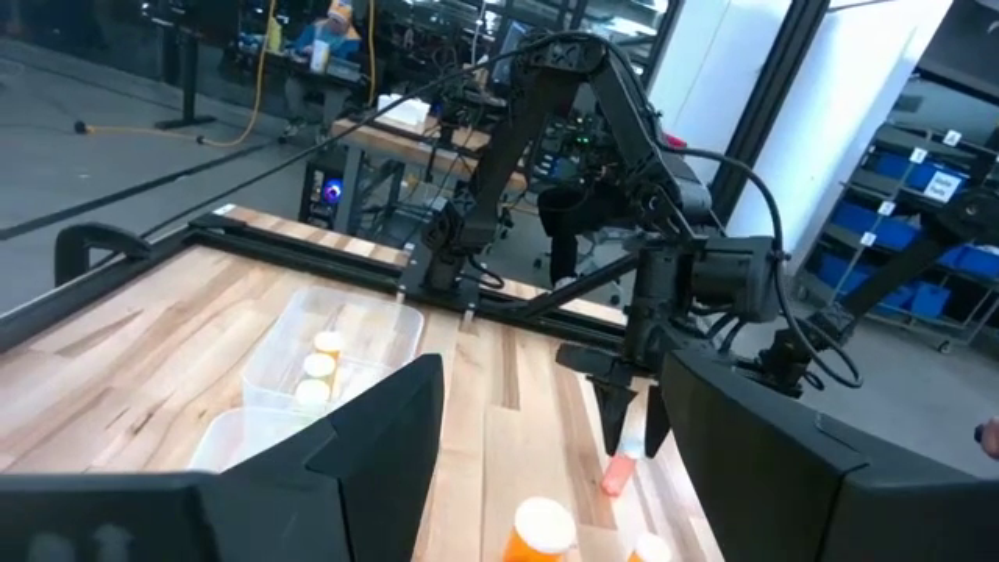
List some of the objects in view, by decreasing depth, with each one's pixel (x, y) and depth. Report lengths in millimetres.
metal shelving unit: [884, 194]; 4767 mm
blue storage bin: [893, 166]; 4719 mm
blue storage bin: [892, 233]; 4697 mm
blue storage bin: [929, 300]; 4677 mm
black computer tower: [322, 189]; 2612 mm
wooden workbench: [373, 139]; 2002 mm
clear plastic container: [381, 336]; 667 mm
white bottle cap: [325, 341]; 505 mm
white bottle cap: [316, 364]; 469 mm
wooden workbench: [131, 381]; 466 mm
clear plastic container: [234, 436]; 441 mm
white bottle cap: [309, 392]; 427 mm
white bottle cap: [543, 525]; 380 mm

